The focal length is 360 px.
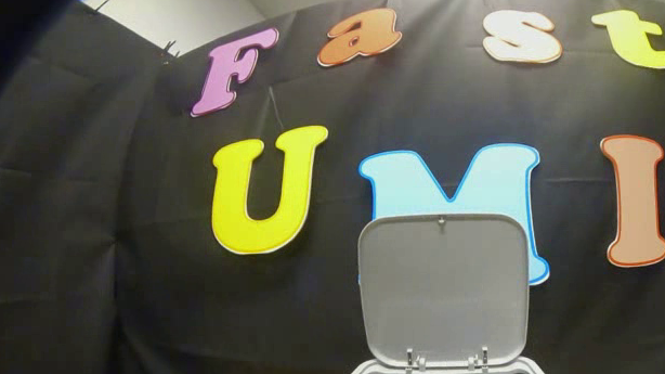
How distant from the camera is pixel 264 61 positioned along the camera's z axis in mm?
894

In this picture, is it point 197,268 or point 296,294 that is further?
point 197,268

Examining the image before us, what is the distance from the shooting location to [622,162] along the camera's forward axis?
18.76 inches

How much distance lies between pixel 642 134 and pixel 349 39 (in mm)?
705

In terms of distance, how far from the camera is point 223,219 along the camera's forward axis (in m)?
0.766

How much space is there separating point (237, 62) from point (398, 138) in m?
0.594

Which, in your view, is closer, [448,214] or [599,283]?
[448,214]

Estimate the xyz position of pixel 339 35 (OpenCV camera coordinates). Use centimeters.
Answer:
(-2.6, -44.7, 83.1)

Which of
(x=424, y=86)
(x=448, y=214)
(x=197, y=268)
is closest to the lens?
(x=448, y=214)

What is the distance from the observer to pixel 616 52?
54.2 centimetres

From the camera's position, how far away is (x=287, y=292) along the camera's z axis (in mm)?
675

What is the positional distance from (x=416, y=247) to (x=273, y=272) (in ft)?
1.381

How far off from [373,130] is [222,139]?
0.398m

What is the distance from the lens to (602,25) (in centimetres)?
57.8

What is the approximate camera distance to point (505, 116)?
0.590 metres

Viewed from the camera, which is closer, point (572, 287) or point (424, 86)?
point (572, 287)

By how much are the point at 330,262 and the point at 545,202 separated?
1.352ft

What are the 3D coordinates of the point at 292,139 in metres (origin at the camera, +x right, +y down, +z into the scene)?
(-0.091, -0.119, 0.755)

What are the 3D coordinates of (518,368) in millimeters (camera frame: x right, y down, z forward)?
(189, 217, 282)

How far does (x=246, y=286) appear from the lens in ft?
2.357

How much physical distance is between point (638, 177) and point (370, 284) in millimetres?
539

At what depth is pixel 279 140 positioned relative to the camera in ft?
2.522

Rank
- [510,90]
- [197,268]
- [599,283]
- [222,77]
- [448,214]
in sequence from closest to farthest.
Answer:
1. [448,214]
2. [599,283]
3. [510,90]
4. [197,268]
5. [222,77]
